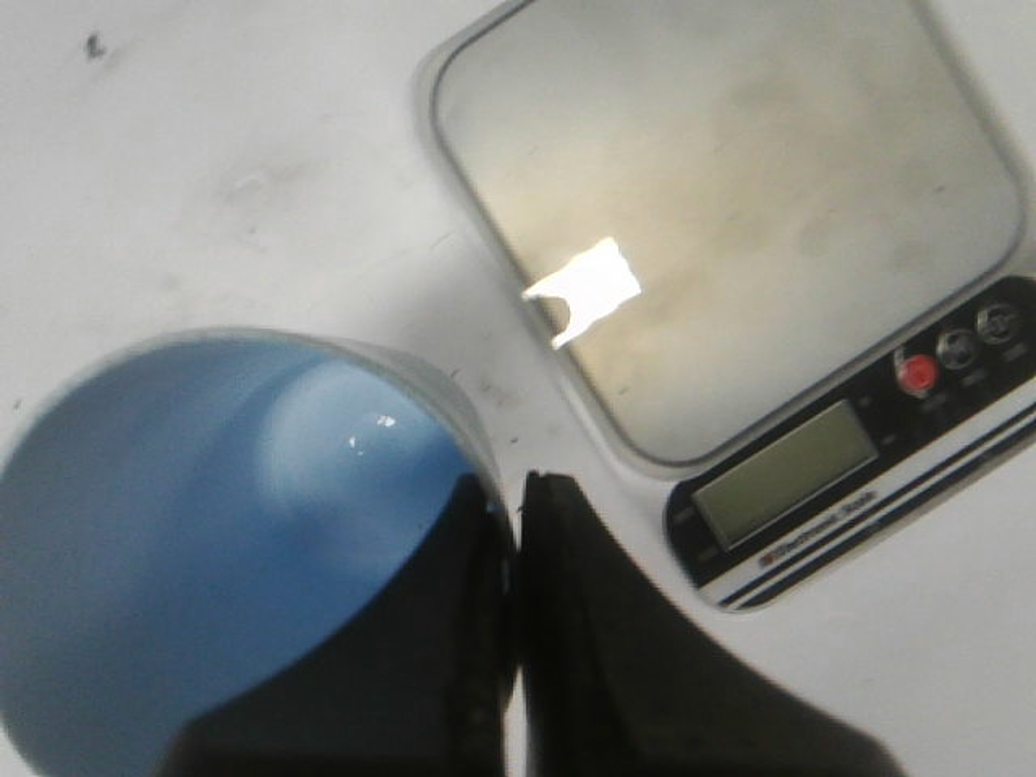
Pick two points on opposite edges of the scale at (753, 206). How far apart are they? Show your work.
True size ≈ 14.0 cm
Opposite edges: (557, 349), (984, 108)
Size in the image = √((984 - 557)² + (349 - 108)²) = 490 px
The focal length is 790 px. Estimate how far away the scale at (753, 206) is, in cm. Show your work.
Distance = focal length × true size / size in the image = 790 × 14.0 / 490 = 22.6 cm
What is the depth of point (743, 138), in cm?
22.4
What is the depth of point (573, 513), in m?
0.106
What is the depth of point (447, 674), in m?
0.068
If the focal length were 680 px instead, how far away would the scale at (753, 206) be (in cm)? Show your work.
Distance = focal length × true size / size in the image = 680 × 14.0 / 490 = 19.4 cm
